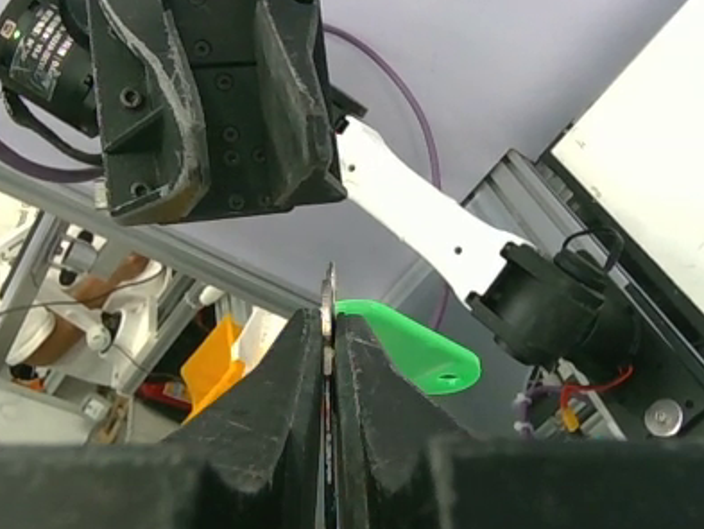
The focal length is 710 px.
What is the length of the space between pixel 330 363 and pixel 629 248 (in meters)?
0.564

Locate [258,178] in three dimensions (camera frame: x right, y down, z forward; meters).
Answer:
(-0.030, -0.028, 0.227)

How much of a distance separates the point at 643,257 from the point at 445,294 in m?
0.236

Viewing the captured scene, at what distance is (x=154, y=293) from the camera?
1441 mm

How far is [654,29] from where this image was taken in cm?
74.8

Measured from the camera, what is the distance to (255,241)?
2.644 feet

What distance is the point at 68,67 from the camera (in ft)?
0.946

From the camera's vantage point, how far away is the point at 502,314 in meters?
0.520

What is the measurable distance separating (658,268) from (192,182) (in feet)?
1.716

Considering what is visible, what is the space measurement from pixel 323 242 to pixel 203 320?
0.678m

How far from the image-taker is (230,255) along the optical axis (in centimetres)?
80.8

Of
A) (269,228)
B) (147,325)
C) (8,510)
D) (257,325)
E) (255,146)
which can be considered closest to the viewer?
(8,510)

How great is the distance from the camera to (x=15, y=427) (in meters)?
2.619

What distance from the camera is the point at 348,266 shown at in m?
0.853

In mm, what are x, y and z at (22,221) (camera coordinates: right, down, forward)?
(-653, -86, 1382)

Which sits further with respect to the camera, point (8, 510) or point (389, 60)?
point (389, 60)

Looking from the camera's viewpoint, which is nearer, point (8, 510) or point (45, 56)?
point (8, 510)
